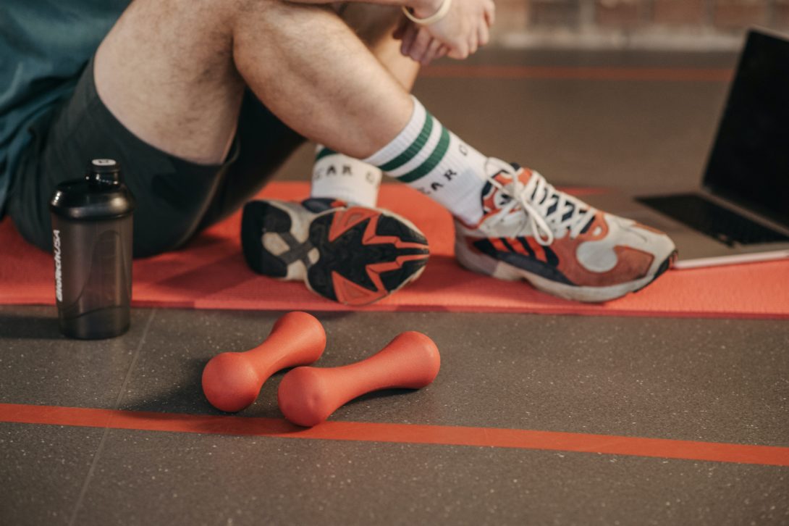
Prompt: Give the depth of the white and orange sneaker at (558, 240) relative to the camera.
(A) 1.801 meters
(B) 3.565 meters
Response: (A) 1.801 meters

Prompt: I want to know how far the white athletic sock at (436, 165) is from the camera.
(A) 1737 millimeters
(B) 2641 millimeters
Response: (A) 1737 millimeters

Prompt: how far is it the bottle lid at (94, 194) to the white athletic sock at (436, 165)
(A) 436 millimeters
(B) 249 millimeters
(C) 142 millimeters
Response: (A) 436 millimeters

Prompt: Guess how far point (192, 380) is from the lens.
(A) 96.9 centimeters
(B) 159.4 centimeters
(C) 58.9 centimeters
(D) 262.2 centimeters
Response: (B) 159.4 centimeters

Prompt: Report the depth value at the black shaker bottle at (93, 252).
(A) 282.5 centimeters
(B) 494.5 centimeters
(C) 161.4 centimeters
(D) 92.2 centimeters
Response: (C) 161.4 centimeters

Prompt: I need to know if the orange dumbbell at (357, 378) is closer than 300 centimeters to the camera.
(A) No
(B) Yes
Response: (B) Yes

